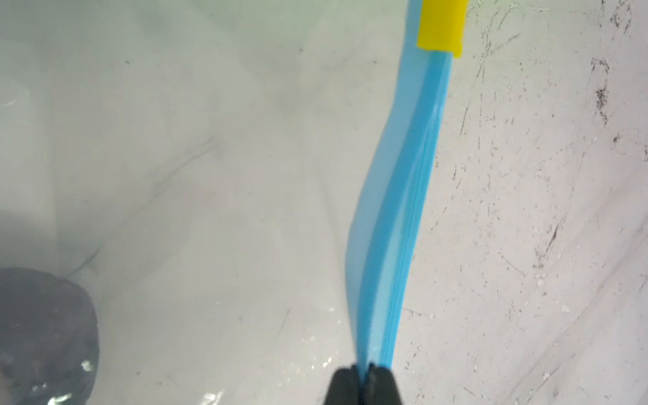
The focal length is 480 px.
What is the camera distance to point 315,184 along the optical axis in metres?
0.259

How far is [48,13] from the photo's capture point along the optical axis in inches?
7.77

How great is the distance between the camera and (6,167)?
0.201 metres

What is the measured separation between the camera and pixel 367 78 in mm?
264

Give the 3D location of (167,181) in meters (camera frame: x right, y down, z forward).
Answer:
(-0.070, -0.011, 0.227)

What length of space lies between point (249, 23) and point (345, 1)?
0.056m

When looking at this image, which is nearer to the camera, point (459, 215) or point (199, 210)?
point (199, 210)

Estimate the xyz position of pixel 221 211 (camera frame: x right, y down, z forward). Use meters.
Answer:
(-0.048, 0.002, 0.240)

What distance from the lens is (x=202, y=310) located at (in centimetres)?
24.3

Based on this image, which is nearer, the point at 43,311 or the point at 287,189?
the point at 43,311

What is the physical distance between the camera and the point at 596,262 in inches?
14.60

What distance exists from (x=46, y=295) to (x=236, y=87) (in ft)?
0.369

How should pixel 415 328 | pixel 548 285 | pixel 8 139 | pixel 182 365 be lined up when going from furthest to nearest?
pixel 548 285 → pixel 415 328 → pixel 182 365 → pixel 8 139

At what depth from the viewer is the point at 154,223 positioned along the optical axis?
22.8cm

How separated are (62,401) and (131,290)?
4.6cm

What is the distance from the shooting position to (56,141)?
0.677 feet

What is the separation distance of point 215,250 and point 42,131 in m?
0.087
